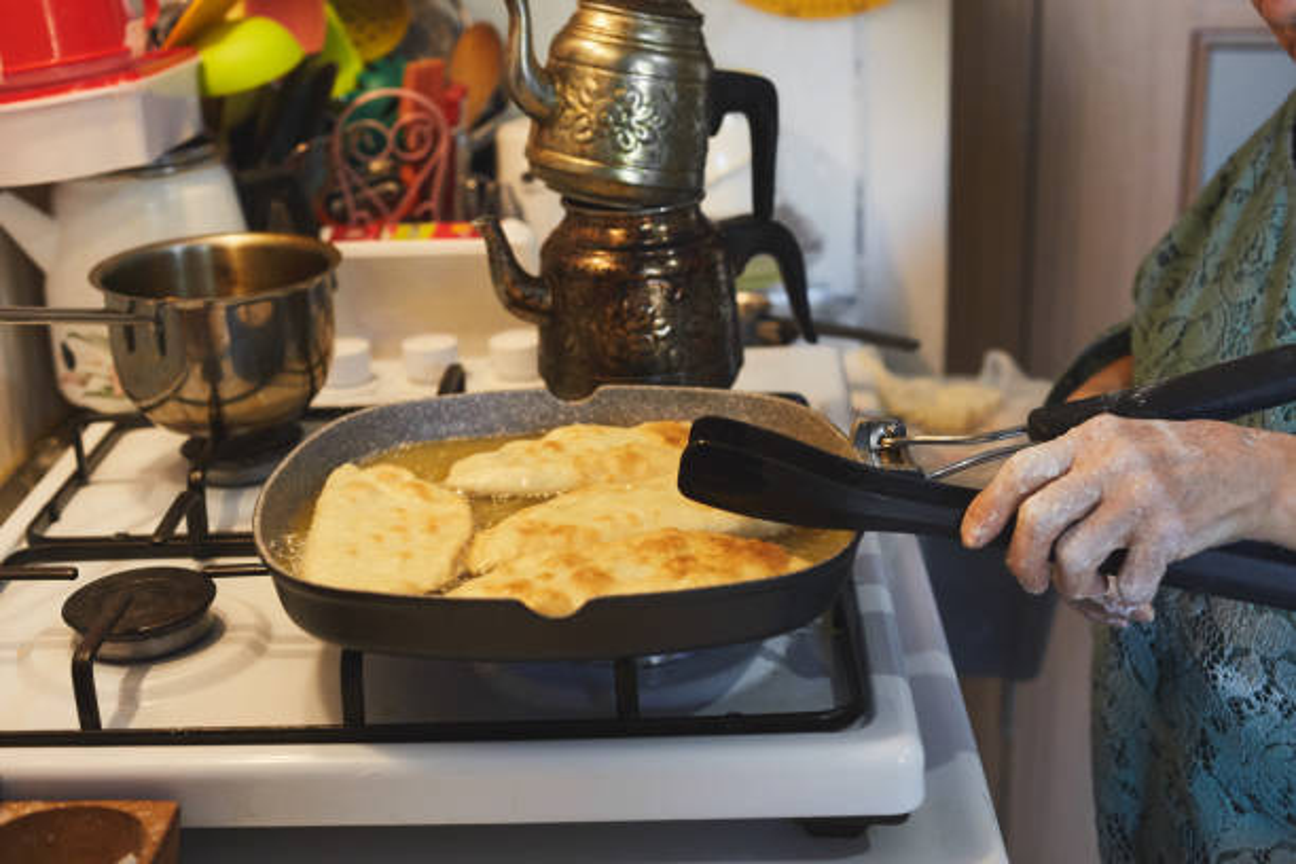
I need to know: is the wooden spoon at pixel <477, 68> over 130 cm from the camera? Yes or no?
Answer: Yes.
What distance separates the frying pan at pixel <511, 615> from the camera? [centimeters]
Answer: 95 cm.
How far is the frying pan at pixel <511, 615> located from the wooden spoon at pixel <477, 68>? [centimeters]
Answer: 81 cm.
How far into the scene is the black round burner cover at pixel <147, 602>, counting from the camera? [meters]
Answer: 1.09 m.
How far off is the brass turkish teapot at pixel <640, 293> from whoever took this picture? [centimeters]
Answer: 123 cm.
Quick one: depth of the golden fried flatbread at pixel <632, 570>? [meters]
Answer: 1.02 m.
